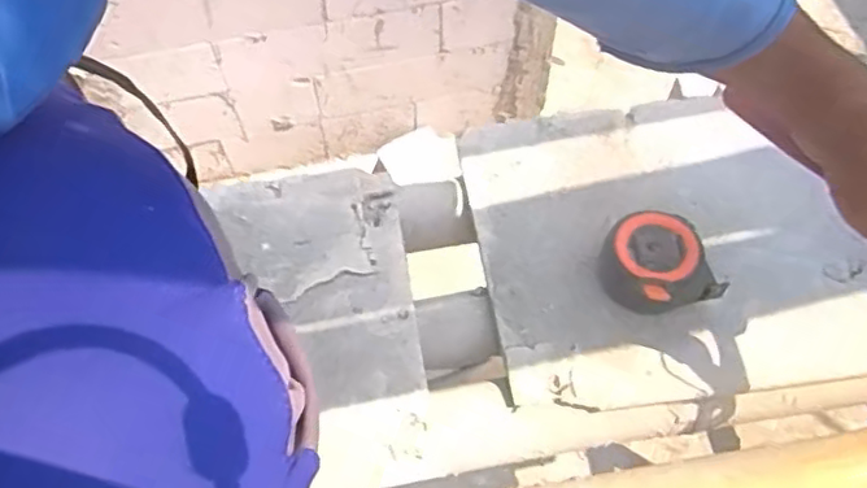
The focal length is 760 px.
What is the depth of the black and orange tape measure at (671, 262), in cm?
54.5
